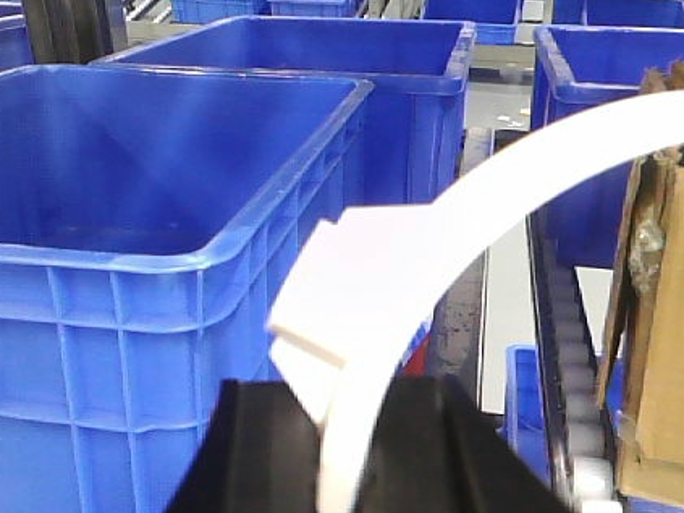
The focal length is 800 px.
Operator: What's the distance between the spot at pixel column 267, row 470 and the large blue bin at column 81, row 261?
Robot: 249 mm
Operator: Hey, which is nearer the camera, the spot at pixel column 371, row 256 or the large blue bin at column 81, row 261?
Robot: the spot at pixel column 371, row 256
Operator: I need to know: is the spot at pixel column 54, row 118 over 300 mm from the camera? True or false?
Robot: true
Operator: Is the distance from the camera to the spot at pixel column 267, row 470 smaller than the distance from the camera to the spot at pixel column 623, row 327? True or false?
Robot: true
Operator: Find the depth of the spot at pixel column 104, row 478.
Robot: 376 mm
